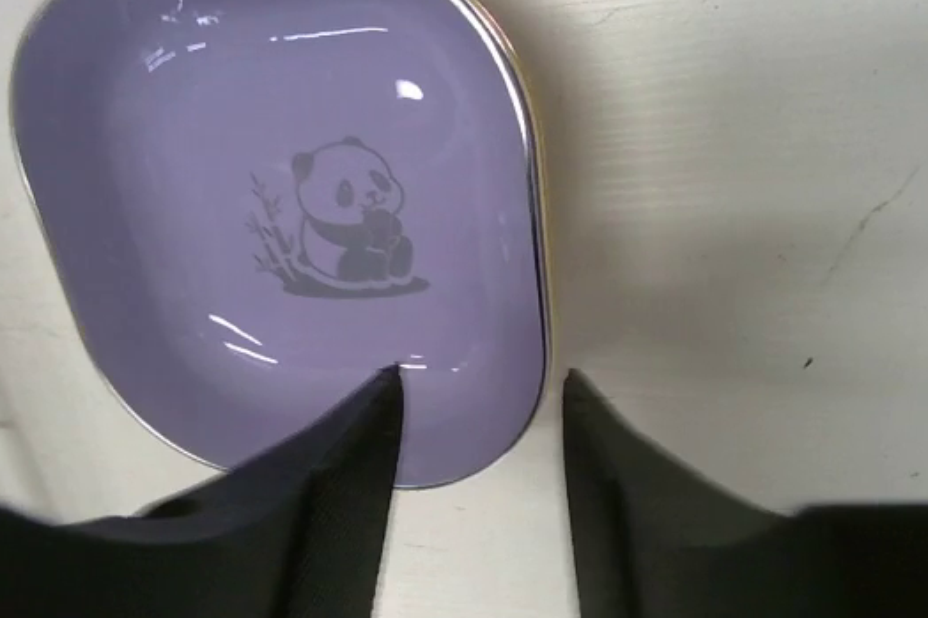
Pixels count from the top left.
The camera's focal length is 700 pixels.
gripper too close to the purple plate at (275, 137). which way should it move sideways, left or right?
right
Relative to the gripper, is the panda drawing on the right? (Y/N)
N
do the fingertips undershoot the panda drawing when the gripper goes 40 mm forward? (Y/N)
Y
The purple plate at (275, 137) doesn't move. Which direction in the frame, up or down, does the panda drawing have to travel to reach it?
up
